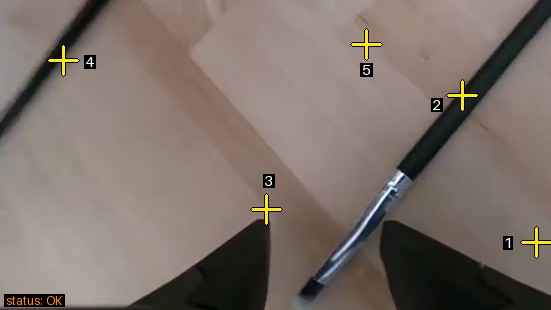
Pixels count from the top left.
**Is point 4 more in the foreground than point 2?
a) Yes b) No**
b

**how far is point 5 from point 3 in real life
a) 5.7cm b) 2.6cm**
a

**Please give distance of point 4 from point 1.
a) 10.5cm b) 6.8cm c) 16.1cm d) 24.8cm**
c

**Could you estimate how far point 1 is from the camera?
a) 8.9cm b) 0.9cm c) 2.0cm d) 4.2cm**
a

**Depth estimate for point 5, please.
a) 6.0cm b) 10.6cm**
b

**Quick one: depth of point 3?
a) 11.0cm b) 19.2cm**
a

